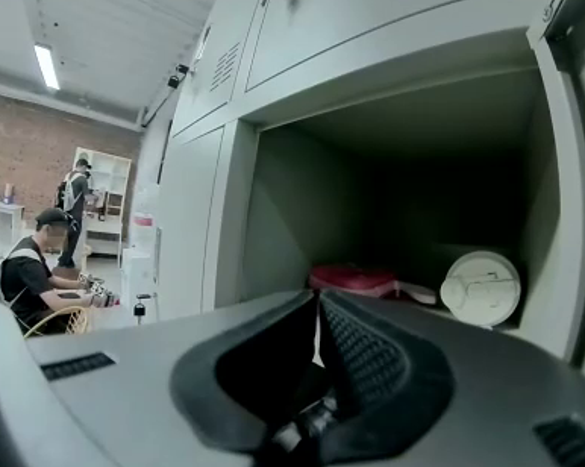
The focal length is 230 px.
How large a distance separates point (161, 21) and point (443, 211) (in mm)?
2727

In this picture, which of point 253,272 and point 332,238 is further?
point 332,238

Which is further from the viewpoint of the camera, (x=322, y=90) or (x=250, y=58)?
(x=250, y=58)

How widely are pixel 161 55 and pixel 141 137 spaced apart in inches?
94.06

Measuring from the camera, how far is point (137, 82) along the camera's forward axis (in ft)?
8.722

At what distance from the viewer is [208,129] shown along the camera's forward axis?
0.897ft

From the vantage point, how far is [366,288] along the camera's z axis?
0.296 metres

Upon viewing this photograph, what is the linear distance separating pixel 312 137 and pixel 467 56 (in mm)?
241

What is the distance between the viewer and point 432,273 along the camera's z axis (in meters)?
0.422

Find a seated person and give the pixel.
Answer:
(34, 270)

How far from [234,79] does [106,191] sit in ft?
15.782

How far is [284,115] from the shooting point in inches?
7.38

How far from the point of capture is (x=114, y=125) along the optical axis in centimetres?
348.5

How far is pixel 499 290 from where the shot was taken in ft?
0.645

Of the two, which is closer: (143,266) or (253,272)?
(253,272)

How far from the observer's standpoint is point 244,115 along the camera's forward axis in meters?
0.208

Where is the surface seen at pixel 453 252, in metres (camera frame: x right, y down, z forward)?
(0.309, 0.051, 0.391)

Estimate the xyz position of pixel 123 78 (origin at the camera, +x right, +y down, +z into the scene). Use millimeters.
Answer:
(-2590, -2094, 2490)
